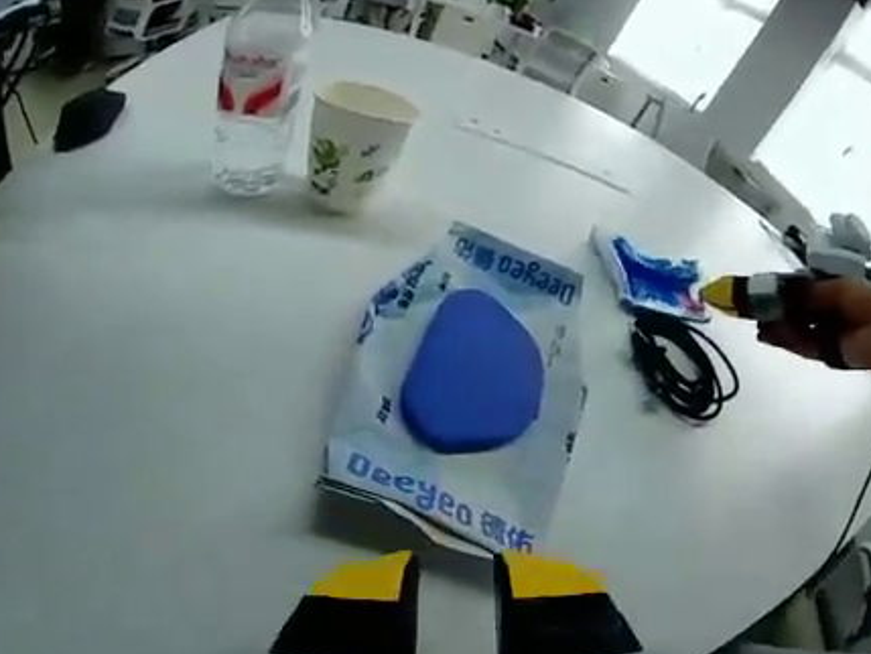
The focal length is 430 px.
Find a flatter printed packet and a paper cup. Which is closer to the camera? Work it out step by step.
Flatter printed packet: pixel (492, 496), depth ≈ 19.2 cm
Paper cup: pixel (360, 126), depth ≈ 22.3 cm
Comparison: 19.2 < 22.3
Closer: flatter printed packet
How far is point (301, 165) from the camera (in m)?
0.302
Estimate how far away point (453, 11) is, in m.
2.204
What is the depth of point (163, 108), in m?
0.290
